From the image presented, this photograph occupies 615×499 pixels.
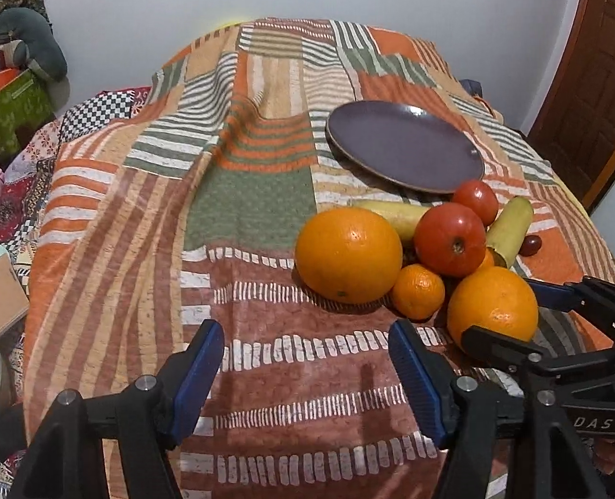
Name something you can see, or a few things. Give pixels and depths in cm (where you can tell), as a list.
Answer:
- empty purple plate (403,144): 32.9 cm
- striped bedspread (258,236): 22.2 cm
- wooden door (604,58)

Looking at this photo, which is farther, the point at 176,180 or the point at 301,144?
the point at 301,144

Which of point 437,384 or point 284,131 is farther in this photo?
point 284,131

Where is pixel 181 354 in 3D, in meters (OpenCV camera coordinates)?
(-0.042, 0.035, 0.087)

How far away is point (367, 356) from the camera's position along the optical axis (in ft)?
0.513

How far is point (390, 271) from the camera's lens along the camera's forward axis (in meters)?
0.172

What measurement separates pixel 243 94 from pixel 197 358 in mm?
324

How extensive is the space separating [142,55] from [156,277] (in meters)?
1.381

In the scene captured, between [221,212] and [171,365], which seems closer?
[171,365]

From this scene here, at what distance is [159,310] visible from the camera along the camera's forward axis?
0.574 ft

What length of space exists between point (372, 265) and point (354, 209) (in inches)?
1.39

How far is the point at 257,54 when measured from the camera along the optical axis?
43.0cm

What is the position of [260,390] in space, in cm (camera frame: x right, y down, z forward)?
(-2.6, 7.8, 14.8)

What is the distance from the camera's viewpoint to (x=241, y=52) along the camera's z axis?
407 millimetres

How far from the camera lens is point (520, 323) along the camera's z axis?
13.5 cm

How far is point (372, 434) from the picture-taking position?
12.6 cm

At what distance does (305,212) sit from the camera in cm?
25.0

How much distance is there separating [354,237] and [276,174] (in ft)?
0.482
